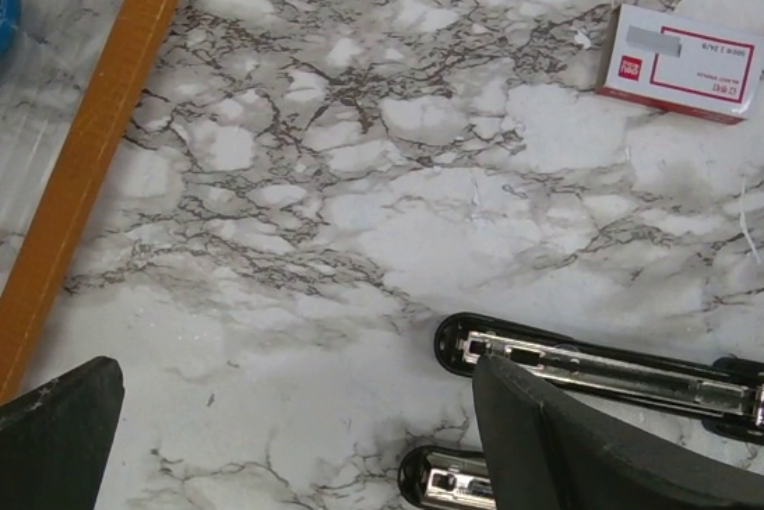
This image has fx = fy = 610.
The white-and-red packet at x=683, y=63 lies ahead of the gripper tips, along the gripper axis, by 171 millimeters.
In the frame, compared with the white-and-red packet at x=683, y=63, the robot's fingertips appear lower.
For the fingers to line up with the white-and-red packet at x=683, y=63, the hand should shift 169 millimeters to the right.
